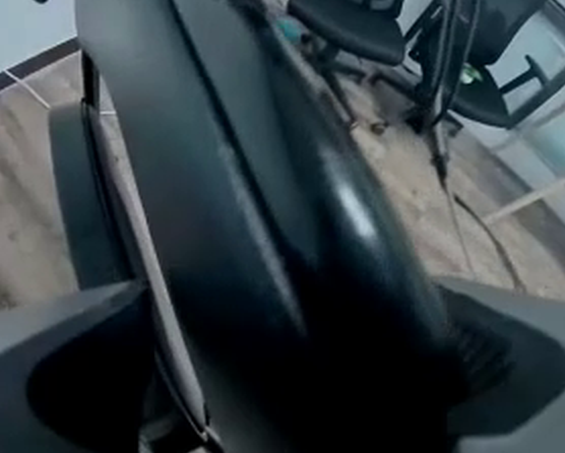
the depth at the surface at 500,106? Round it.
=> 126 centimeters
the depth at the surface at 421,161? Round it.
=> 158 centimeters
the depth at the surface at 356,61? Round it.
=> 159 centimeters
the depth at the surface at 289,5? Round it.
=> 90 centimeters
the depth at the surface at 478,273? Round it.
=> 145 centimeters
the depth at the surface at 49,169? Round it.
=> 90 centimeters
